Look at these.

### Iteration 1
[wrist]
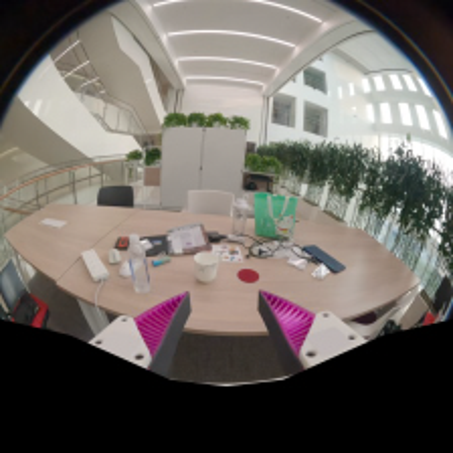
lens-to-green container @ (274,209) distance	40.3 inches
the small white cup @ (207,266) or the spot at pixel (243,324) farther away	The small white cup @ (207,266)
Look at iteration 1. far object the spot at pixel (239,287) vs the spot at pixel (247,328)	The spot at pixel (239,287)

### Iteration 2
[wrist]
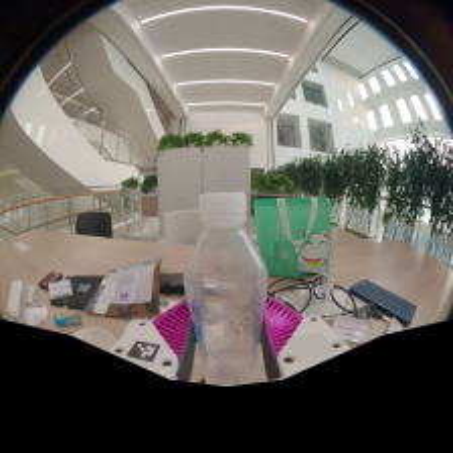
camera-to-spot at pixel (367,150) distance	76.1 inches
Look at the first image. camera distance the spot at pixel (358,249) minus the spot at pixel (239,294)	16.4 inches
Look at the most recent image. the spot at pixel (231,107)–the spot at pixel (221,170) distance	217.6 inches
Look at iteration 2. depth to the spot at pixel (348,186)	103.1 inches
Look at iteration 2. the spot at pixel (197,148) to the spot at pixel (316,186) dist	107.8 inches
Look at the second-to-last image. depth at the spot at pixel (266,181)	145.4 inches
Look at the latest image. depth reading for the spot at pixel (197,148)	107.4 inches
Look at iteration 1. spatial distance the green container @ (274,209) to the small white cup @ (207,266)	23.4 inches
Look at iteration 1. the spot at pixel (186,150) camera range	119.0 inches
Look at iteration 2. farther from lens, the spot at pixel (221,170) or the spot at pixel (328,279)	The spot at pixel (221,170)
